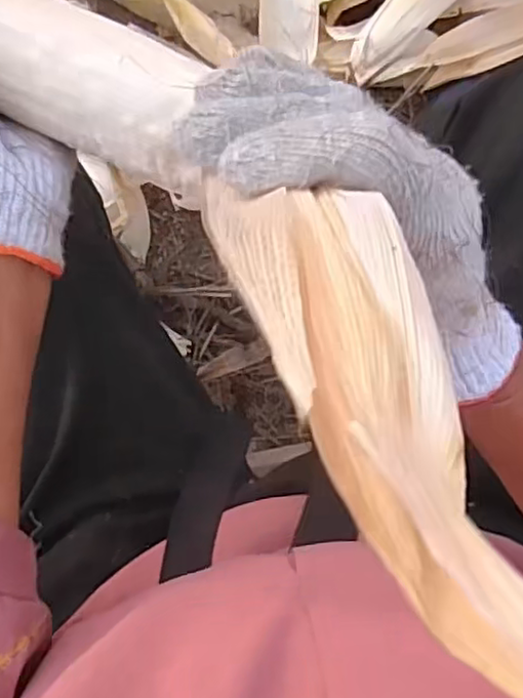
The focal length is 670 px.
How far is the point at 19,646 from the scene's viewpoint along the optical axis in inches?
11.23

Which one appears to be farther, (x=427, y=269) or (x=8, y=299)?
(x=8, y=299)

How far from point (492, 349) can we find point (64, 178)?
193 mm

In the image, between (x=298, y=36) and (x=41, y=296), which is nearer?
(x=41, y=296)

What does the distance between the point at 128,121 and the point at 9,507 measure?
176mm

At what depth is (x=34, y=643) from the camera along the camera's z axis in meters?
0.294

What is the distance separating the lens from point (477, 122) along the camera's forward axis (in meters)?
0.441

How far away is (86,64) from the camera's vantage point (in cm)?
26.1

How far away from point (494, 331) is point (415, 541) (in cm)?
15.9

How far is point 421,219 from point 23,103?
179 mm

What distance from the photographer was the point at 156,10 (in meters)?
0.824

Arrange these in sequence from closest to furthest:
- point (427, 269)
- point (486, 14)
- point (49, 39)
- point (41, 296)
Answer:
point (427, 269), point (49, 39), point (41, 296), point (486, 14)

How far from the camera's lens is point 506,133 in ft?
1.345

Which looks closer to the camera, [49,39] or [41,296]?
[49,39]

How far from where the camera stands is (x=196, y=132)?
0.212 m

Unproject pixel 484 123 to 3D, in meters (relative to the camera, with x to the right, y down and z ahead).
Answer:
(0.144, -0.147, 0.435)

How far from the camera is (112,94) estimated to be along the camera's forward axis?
0.264m

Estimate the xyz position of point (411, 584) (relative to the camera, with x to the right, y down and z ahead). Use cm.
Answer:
(2.4, 3.8, 11.3)

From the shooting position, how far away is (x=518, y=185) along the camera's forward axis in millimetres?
398

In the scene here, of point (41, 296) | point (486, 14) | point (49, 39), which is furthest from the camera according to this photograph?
point (486, 14)

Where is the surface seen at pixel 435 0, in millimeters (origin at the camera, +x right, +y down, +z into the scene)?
(199, -402, 763)

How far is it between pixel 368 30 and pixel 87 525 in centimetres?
62.9

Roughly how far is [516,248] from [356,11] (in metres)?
0.558
